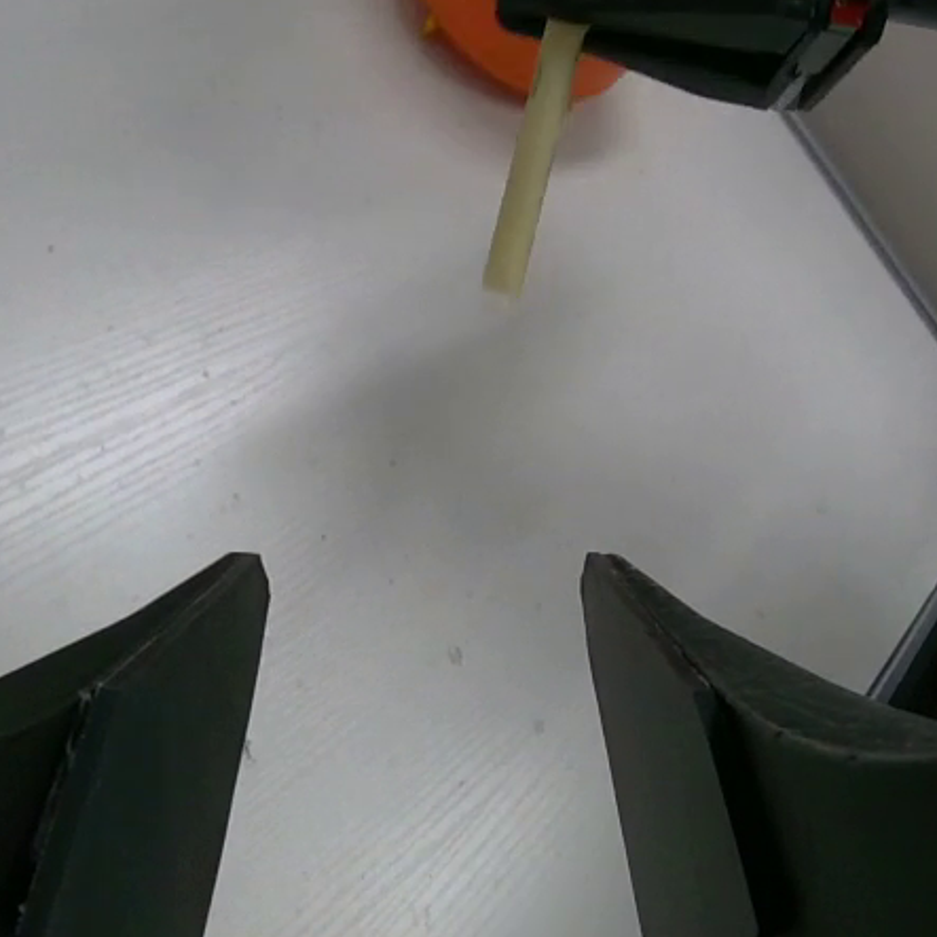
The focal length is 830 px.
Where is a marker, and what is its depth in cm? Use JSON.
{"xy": [523, 172], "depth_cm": 22.5}
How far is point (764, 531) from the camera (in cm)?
44.1
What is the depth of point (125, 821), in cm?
8.6
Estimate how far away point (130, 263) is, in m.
0.323
